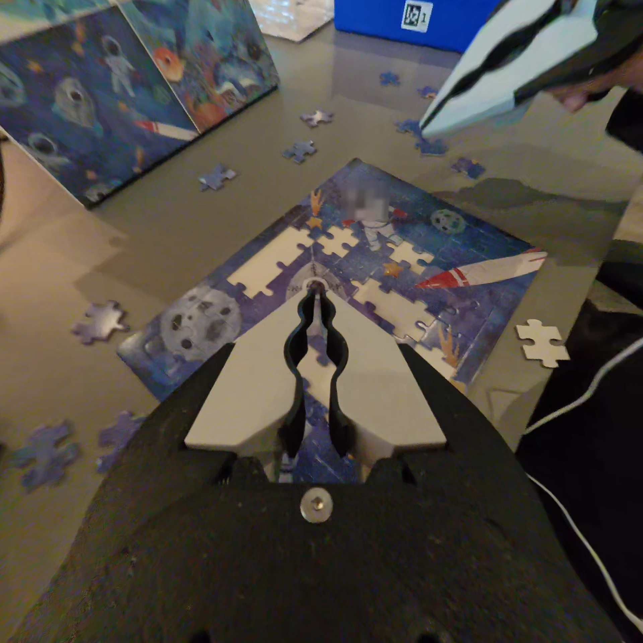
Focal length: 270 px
distance camera to the surface at x=297, y=342:
0.102 meters
the picture box at pixel x=104, y=87 camera distance:
0.251 meters
nearer the camera, the surface at x=25, y=206 or the space jigsaw puzzle at pixel x=195, y=320:
the space jigsaw puzzle at pixel x=195, y=320
closest to lens, the surface at x=527, y=418 or the blue bin at pixel x=400, y=20:
the surface at x=527, y=418
the surface at x=63, y=366 camera distance:
0.194 meters
estimated depth of the surface at x=537, y=29:
0.174 meters
